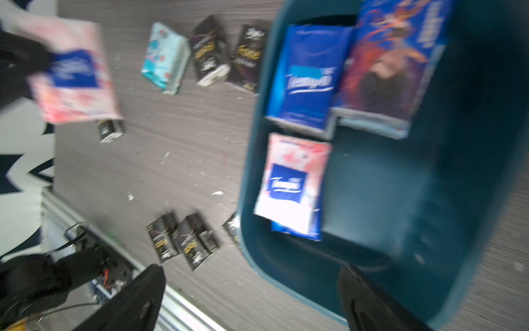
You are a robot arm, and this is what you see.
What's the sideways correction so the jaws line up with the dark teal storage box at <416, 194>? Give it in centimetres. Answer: 14.7 centimetres right.
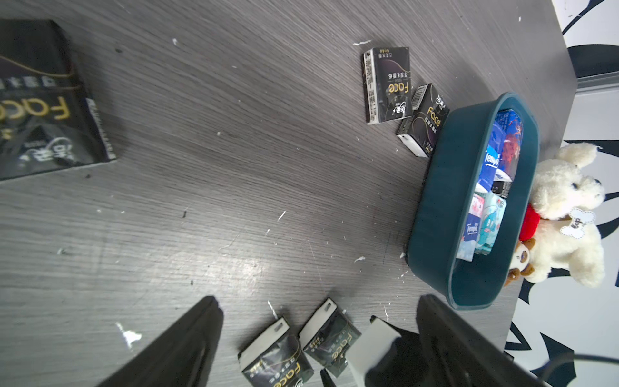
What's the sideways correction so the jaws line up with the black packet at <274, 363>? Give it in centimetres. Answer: 3.3 centimetres left.
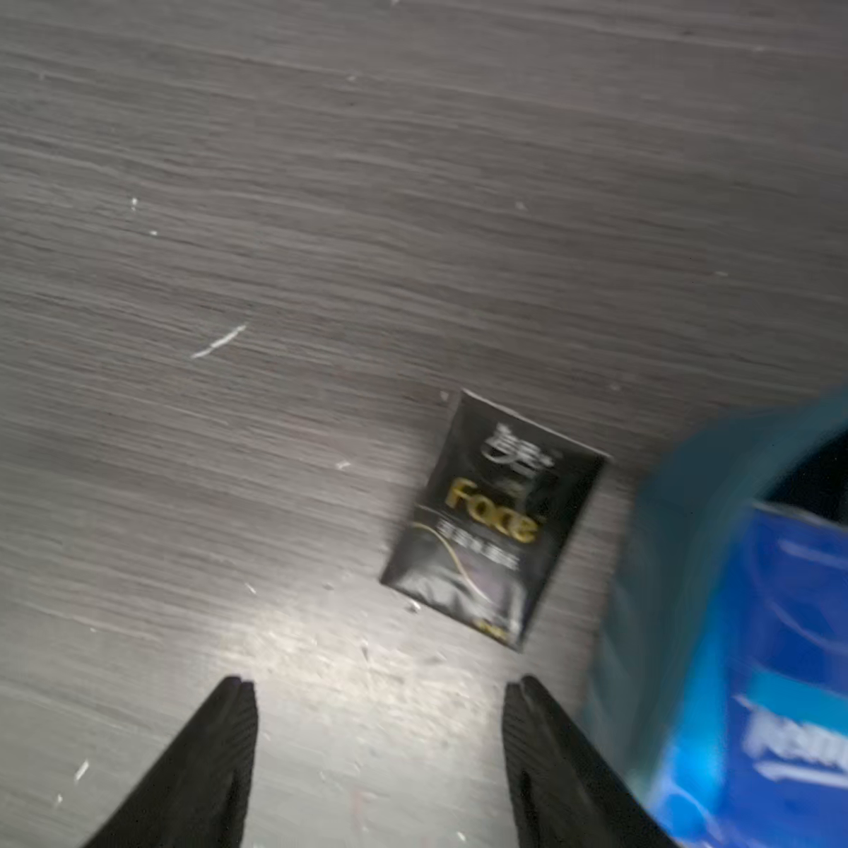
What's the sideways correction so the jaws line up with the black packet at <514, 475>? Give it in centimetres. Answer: 3.5 centimetres right.
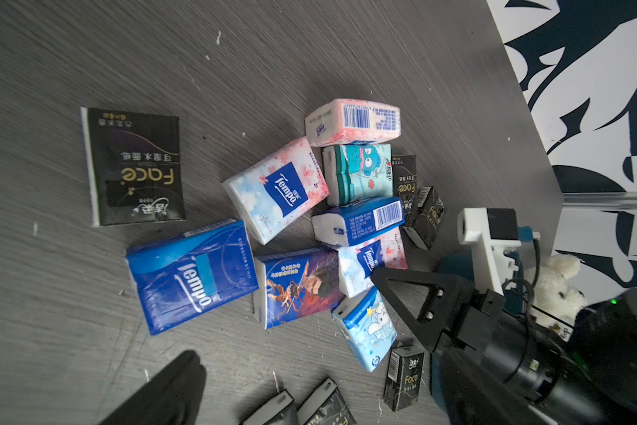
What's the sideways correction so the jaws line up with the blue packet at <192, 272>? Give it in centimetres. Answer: 8.1 centimetres left.
